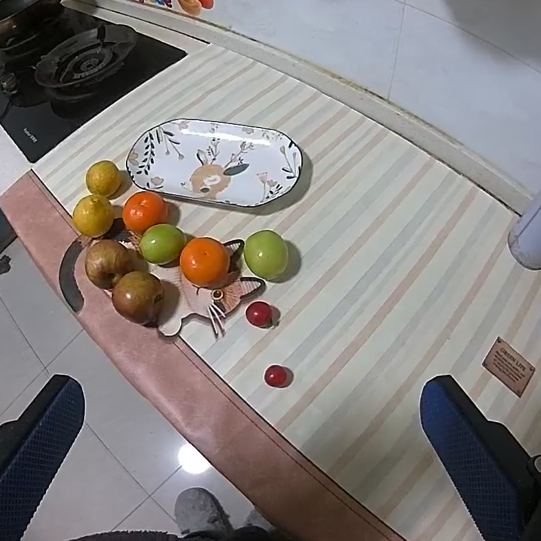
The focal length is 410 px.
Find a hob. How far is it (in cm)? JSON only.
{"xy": [71, 73], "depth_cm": 74.9}
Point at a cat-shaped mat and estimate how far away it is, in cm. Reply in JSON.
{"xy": [216, 302], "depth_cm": 52.3}
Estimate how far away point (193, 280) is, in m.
0.509
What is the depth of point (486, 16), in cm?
37.4
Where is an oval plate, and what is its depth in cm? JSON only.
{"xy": [219, 171], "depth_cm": 61.8}
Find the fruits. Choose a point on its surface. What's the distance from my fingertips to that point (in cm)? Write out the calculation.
Where the fingertips would meet: at (255, 374), depth ≈ 12.9 cm
Fruits: at (159, 244), depth ≈ 52.2 cm
Ahead = object depth − fingertip depth = 52.2 − 12.9 = 39.3 cm
Right of the fingertips ≈ -12.1 cm
Down from the fingertips ≈ -6.0 cm
Total distance = √(ahead² + right² + down²) = √(39.3² + (-12.1)² + (-6.0)²) = 41.6 cm
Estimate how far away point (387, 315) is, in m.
0.495
